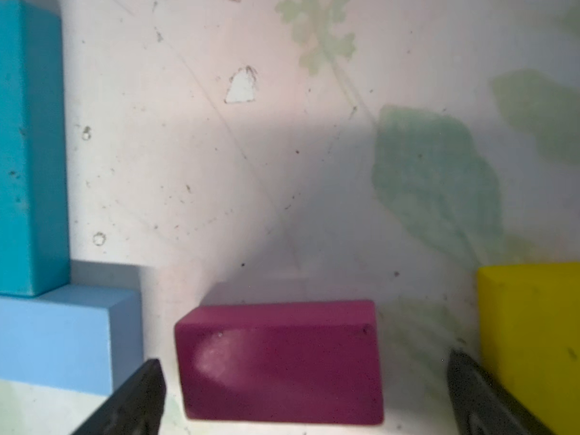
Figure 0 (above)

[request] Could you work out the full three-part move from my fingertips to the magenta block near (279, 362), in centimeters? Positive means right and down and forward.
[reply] [-0.9, -0.5, -0.3]
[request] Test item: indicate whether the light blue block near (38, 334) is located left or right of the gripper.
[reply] left
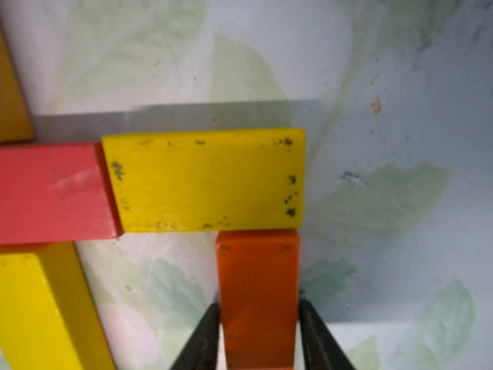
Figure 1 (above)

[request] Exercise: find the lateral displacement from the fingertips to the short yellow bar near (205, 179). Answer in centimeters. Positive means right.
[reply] -1.9
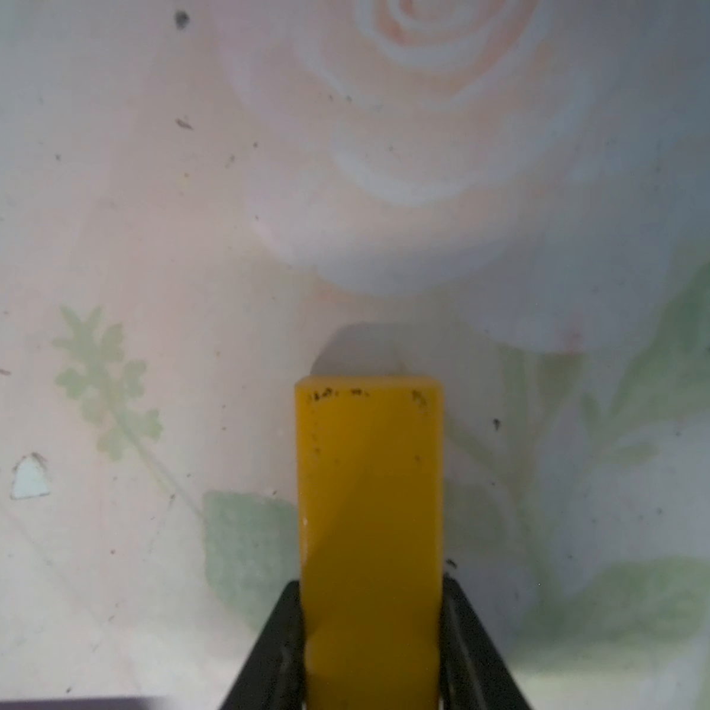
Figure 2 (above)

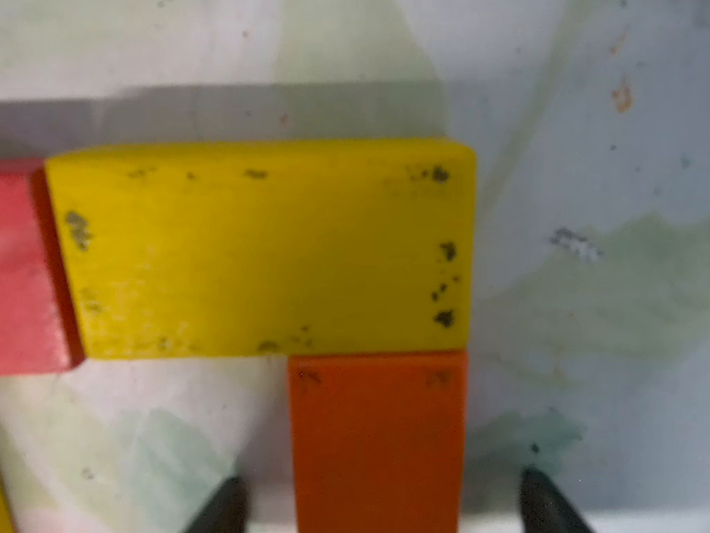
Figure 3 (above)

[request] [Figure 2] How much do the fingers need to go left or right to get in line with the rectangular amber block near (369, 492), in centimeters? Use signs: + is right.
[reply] -0.2
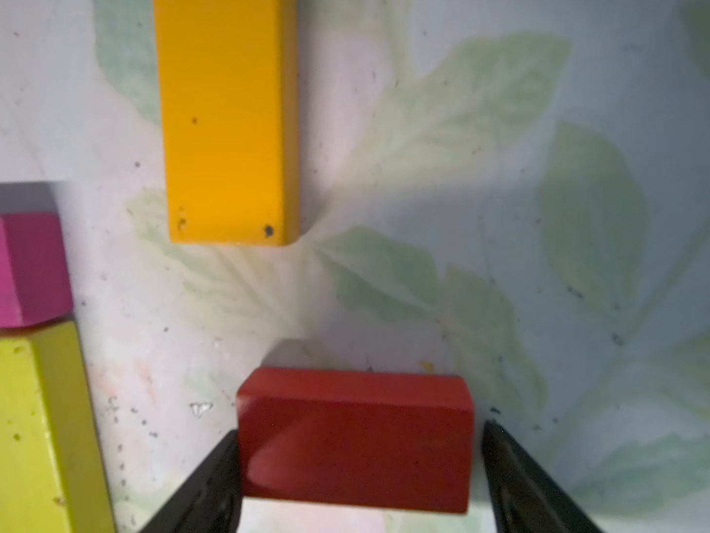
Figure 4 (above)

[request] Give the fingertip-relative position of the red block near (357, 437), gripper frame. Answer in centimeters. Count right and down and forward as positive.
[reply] [-0.3, -1.1, -0.8]
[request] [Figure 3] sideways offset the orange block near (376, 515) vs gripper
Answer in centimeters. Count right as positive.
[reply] -0.3
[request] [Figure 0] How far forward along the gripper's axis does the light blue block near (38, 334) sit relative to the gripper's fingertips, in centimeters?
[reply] 1.0
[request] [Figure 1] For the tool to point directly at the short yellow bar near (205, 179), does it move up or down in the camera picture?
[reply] up
